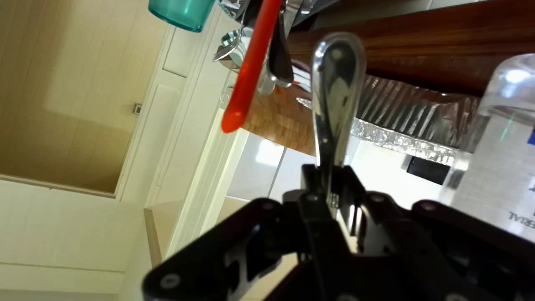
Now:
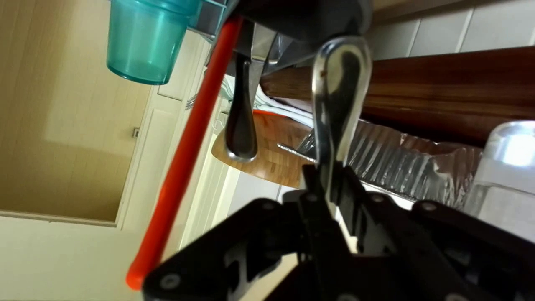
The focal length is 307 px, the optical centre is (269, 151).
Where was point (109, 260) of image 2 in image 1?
[107, 230]
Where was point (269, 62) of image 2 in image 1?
[301, 11]
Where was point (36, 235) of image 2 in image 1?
[36, 201]
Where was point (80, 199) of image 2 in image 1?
[78, 171]
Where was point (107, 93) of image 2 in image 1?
[110, 67]
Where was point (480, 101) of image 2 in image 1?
[488, 42]
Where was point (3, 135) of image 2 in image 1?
[4, 102]
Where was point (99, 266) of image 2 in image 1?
[97, 236]
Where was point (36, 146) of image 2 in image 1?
[37, 115]
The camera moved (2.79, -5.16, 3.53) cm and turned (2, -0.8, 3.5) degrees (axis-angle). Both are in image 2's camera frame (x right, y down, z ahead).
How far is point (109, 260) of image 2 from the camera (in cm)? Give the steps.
In image 1: (107, 230)
Lens distortion: small
With the camera's turn undone = (107, 230) rotated by (-2, 0.8, -3.5) degrees = (116, 251)
Shift in y = 251 - 260 = -9 px, too small to triangulate
Estimated depth ≈ 202.3 cm
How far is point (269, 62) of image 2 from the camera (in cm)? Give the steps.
In image 1: (301, 11)
Lens distortion: small
With the camera's turn undone = (301, 11) rotated by (-2, 0.8, -3.5) degrees = (297, 22)
Shift in y = 22 - 62 = -40 px
Pixels from centre = 22 - 151 = -129 px
Depth = (focal length · move down - pixels from centre · move ahead) / shift = (307 · (-5.16) - (-129) · 3.53) / (-40) = (-1584.12 - (-455.37)) / (-40) = -1128.75 / (-40) = 28.2 cm
